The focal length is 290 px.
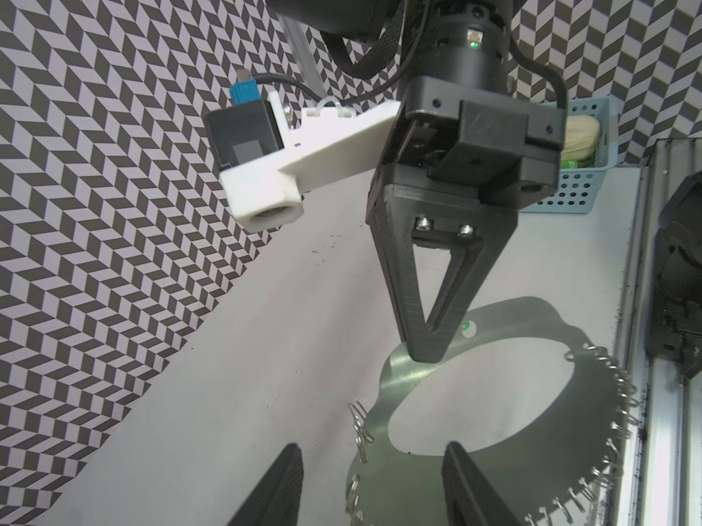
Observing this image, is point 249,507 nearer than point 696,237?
Yes

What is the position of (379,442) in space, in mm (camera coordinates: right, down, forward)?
(16, 89, 151)

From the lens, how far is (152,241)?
1.738 ft

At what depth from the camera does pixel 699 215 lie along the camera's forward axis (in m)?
0.275

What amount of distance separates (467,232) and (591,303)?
359 millimetres

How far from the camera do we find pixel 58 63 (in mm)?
416

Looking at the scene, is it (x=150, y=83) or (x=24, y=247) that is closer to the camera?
(x=24, y=247)

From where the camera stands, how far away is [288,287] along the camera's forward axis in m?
0.600

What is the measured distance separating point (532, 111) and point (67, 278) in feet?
1.969

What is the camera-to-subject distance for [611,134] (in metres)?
0.427

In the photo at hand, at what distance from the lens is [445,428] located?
13.67 inches

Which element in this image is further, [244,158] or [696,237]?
[696,237]

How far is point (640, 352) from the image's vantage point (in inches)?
12.72

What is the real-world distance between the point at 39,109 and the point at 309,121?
1.562ft

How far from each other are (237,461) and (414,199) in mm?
448

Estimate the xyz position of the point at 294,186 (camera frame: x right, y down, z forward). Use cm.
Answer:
(-2.7, -3.4, 14.7)

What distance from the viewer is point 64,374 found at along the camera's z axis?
464mm

